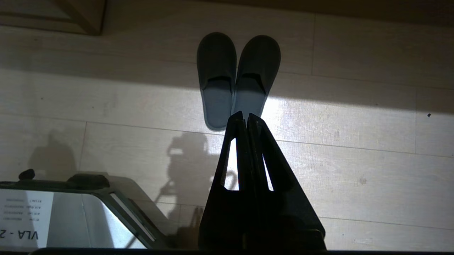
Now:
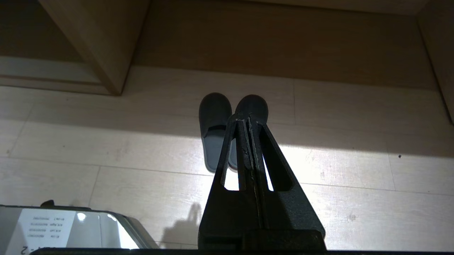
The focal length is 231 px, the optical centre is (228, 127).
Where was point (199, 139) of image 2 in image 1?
[198, 91]
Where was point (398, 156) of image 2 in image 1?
[428, 114]
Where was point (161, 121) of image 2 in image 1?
[152, 68]
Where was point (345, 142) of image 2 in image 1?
[368, 97]
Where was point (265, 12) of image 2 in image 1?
out of view
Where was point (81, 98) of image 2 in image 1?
[52, 38]
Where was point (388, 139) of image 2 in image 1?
[419, 94]
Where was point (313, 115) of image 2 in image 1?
[335, 63]
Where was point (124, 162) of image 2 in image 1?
[113, 117]
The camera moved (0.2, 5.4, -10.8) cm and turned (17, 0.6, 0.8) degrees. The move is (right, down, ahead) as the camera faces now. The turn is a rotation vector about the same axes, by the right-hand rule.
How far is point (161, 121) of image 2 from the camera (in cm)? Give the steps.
Same point in image 1: (152, 68)
Lens distortion: small
With the camera's turn undone = (152, 68) rotated by (-17, -0.6, -0.8) degrees = (151, 139)
Disparity in y = 139 − 121 = 18 px
Pixels from centre = 139 − 127 = 12 px
Depth = (focal length × move down − pixels from centre × move ahead) ÷ disparity = (231 × 5.4 − 12 × (-10.8)) ÷ 18 = (1247.4 − (-129.6)) ÷ 18 = 1377 ÷ 18 = 76.5 cm
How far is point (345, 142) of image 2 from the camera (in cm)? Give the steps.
Same point in image 1: (368, 97)
Lens distortion: small
With the camera's turn undone = (368, 97) rotated by (-17, -0.6, -0.8) degrees = (365, 164)
Disparity in y = 164 − 142 = 22 px
Pixels from centre = 164 − 127 = 37 px
Depth = (focal length × move down − pixels from centre × move ahead) ÷ disparity = (231 × 5.4 − 37 × (-10.8)) ÷ 22 = (1247.4 − (-399.6)) ÷ 22 = 1647 ÷ 22 = 74.9 cm
